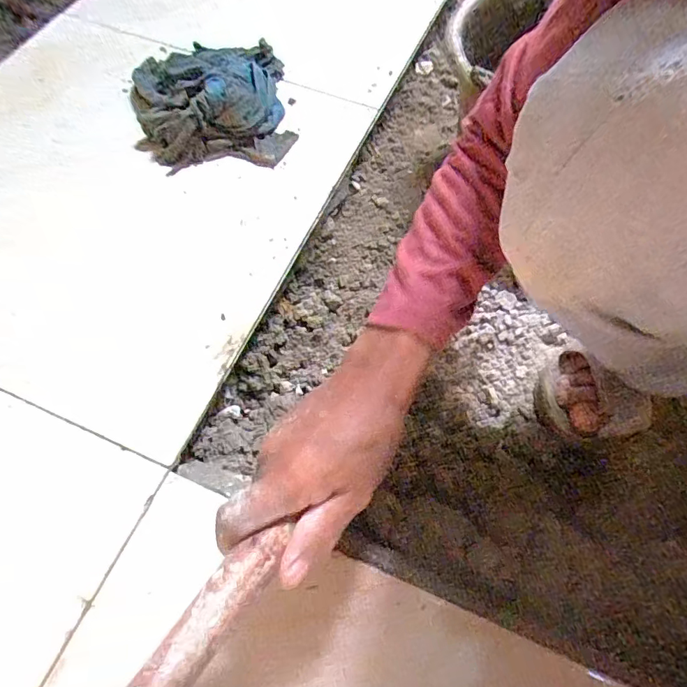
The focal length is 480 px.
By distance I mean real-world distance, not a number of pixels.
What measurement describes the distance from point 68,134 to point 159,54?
0.658 feet

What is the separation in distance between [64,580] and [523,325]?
19.42 inches

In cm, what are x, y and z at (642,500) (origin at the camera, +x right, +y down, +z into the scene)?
(26.5, 13.9, 42.4)

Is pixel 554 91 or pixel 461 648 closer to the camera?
pixel 554 91

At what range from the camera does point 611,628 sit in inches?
14.86

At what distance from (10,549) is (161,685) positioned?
0.977 ft

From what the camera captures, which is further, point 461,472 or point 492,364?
point 492,364

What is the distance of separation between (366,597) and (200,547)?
0.454ft

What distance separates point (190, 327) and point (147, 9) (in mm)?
670

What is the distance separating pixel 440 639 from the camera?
14.32 inches

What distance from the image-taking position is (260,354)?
497 millimetres

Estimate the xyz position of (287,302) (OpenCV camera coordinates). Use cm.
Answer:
(-6.3, -4.6, 54.1)

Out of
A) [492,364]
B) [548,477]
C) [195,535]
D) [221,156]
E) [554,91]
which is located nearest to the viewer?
[554,91]

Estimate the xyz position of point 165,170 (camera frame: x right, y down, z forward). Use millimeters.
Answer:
(-211, -206, 568)

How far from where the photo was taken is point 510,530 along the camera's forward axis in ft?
1.389

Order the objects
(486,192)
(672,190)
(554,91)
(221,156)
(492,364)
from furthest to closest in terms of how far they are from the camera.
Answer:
(221,156), (492,364), (486,192), (554,91), (672,190)

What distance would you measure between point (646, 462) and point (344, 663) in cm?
31.4

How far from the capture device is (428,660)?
0.358 meters

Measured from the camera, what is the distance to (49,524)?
410 mm

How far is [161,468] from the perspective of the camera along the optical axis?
16.35 inches

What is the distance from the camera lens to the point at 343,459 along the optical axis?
0.280 m

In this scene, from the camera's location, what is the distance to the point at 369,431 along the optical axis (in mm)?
294

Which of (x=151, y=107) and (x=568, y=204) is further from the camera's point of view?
(x=151, y=107)
